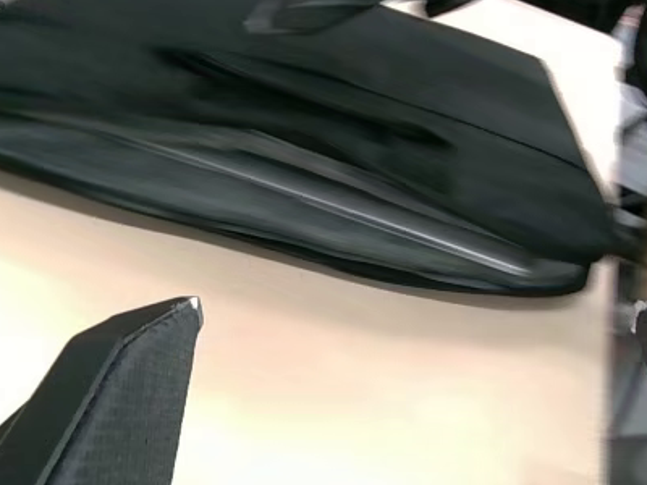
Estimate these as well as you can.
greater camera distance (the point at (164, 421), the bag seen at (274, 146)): bag seen at (274, 146)
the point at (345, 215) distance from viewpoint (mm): 319
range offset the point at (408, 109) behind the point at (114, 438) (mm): 303
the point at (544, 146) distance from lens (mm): 397
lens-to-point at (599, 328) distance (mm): 316
